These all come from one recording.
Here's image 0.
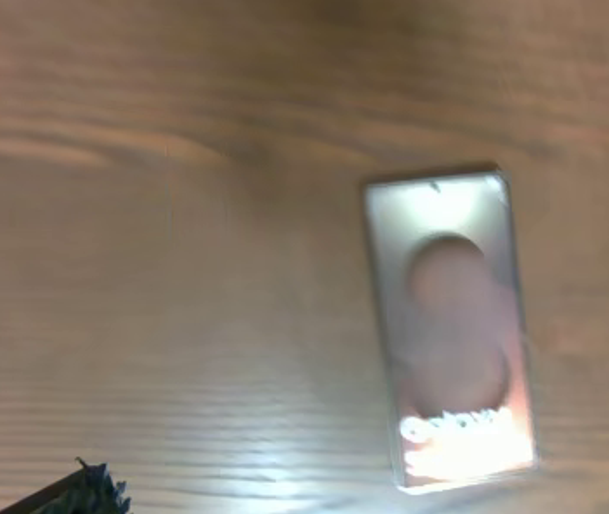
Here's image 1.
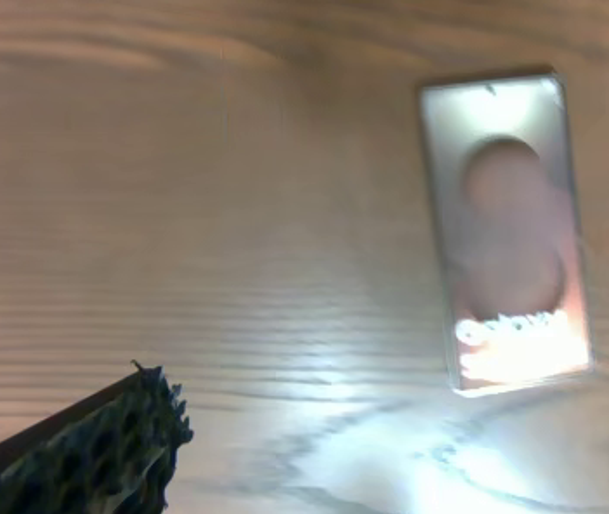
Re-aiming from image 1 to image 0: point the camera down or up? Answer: up
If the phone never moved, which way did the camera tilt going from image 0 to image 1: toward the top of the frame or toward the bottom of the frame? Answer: toward the bottom of the frame
